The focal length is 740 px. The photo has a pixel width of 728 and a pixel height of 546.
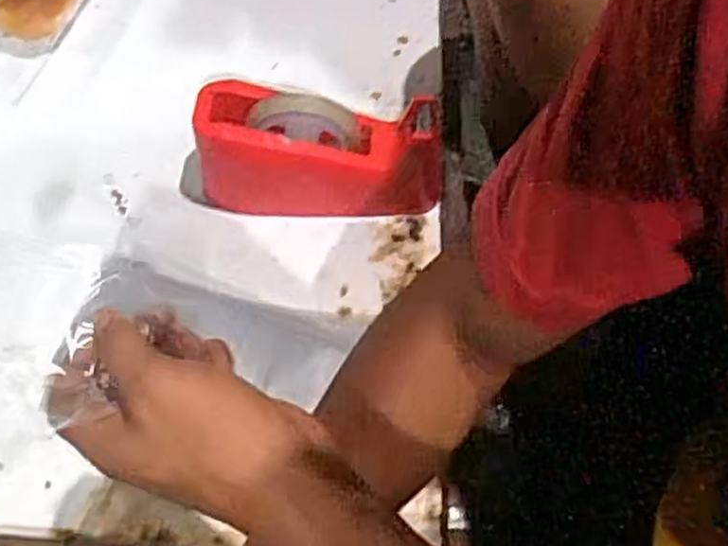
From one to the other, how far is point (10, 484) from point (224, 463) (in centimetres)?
35.0

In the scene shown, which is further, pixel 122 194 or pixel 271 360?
pixel 122 194

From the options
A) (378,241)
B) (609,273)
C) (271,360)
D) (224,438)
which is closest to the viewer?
(224,438)

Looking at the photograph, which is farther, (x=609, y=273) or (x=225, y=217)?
(x=225, y=217)

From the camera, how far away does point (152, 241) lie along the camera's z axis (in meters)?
0.639

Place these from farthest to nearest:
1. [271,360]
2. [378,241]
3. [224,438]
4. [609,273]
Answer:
[378,241]
[271,360]
[609,273]
[224,438]

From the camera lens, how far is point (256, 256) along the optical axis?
0.637 m

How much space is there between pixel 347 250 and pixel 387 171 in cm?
7.7

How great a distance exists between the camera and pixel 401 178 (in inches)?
24.60

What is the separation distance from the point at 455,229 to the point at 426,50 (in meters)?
0.195

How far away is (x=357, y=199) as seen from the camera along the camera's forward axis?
634 millimetres

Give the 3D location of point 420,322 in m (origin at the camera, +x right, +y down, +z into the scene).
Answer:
(0.033, 0.027, 0.461)

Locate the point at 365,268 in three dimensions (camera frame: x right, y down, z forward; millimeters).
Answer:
(0, -7, 633)

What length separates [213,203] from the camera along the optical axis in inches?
25.67

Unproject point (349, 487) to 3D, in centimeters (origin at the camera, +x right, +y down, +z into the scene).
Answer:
(-0.6, 8.0, 30.2)

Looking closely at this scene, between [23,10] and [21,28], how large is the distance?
0.064 feet

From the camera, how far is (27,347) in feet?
2.029

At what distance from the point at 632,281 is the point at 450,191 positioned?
1.064ft

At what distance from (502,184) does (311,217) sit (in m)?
0.289

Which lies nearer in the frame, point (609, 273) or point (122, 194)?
point (609, 273)

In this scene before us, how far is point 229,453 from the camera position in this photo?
0.293m

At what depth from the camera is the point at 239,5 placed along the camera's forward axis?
808mm

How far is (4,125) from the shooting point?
709mm
